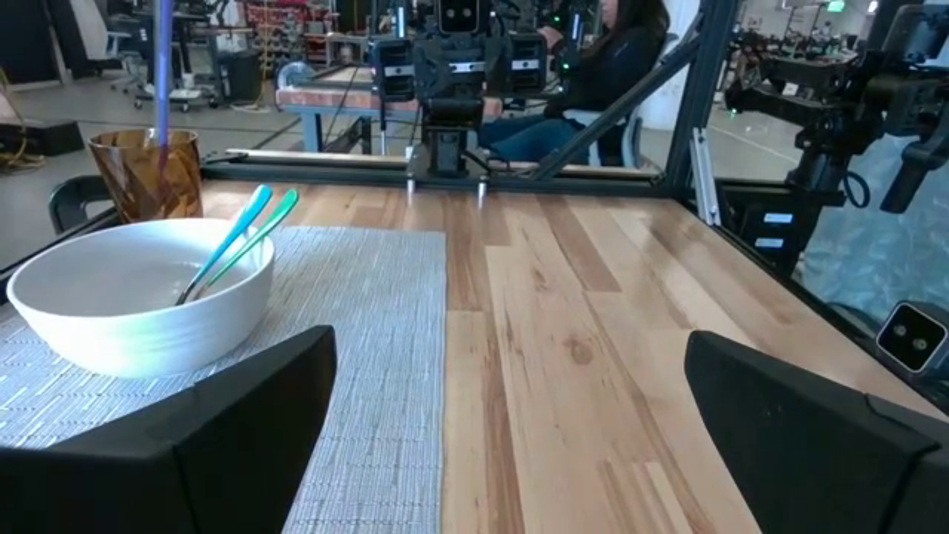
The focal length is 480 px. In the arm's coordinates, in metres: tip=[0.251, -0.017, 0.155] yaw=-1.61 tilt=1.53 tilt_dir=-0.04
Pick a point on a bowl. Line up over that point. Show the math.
Bowl: at (94, 291)
Spot straight below the gripper: below the image
Error right in the image ≈ -0.303 m
Error up in the image ≈ 0.239 m
Image right, in the arm's axes = (cos(yaw), sin(yaw)) = (cos(-1.61), sin(-1.61)) = (-0.039, -0.999)
Image up, in the arm's axes = (-sin(yaw), cos(yaw)) = (0.999, -0.039)
Move = error right × image right + error up × image up = -0.303 × (-0.039, -0.999) + 0.239 × (0.999, -0.039) = (0.251, 0.293) m
New position = tip + move = (0.251, -0.017) + (0.251, 0.293) = (0.502, 0.276) m
Distance to move = √(0.251² + 0.293²) = 0.386 m
Already lined up (within 0.02 m)? 0.386 ≥ 0.02, so no
